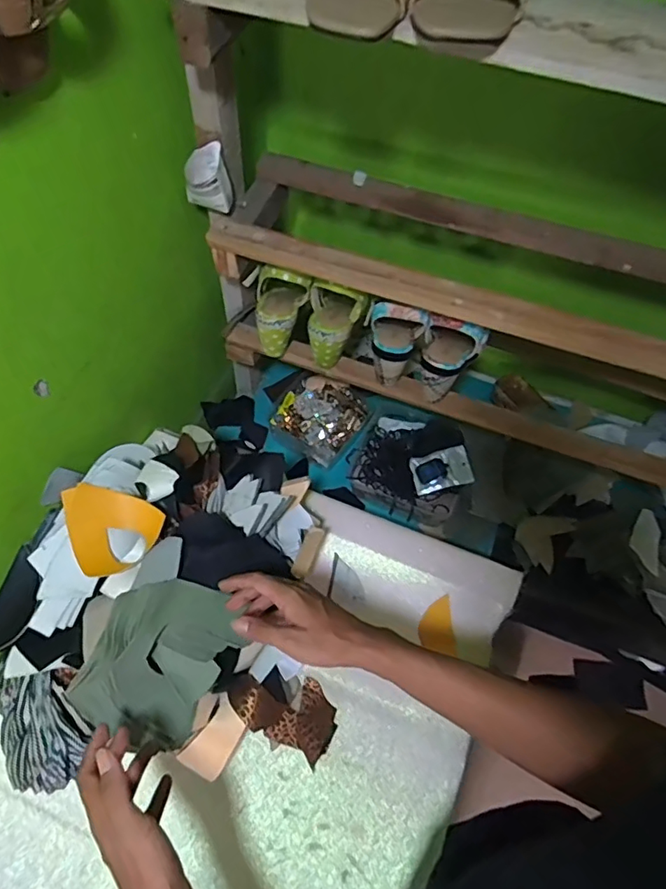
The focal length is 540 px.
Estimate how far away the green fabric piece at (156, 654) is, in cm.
60.1
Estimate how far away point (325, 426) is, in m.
1.016
